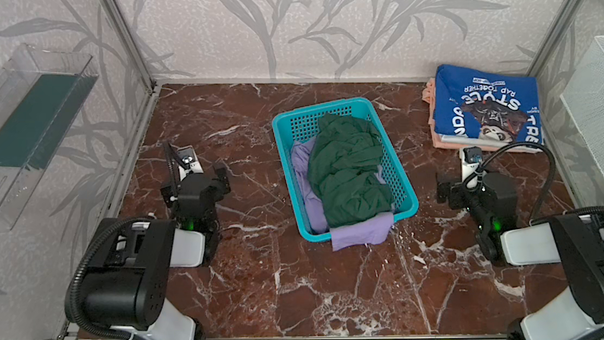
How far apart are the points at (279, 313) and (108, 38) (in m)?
0.827
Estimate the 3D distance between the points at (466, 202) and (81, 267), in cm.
70.2
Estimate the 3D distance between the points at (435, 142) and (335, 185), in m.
0.327
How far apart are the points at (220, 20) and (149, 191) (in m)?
0.491
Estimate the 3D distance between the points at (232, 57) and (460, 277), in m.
0.857
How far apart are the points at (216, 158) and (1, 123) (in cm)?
46.7
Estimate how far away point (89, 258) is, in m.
0.452
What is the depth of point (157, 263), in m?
0.475
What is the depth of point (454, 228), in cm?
93.9
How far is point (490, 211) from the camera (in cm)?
76.0
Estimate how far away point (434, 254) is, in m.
0.893
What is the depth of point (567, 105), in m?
0.923
